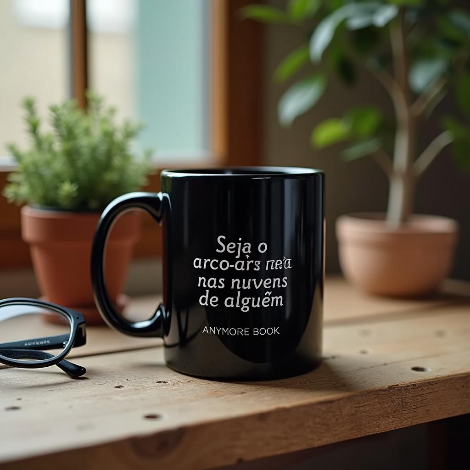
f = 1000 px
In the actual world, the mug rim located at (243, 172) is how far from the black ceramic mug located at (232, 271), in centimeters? 8.5
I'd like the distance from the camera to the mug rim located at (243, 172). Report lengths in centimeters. 57.0
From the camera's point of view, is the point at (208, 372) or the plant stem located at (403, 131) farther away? plant stem located at (403, 131)
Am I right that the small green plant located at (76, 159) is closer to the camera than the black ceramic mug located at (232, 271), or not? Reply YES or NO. NO
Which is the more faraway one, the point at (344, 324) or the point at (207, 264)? point at (344, 324)
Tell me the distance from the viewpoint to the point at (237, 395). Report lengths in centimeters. 49.5
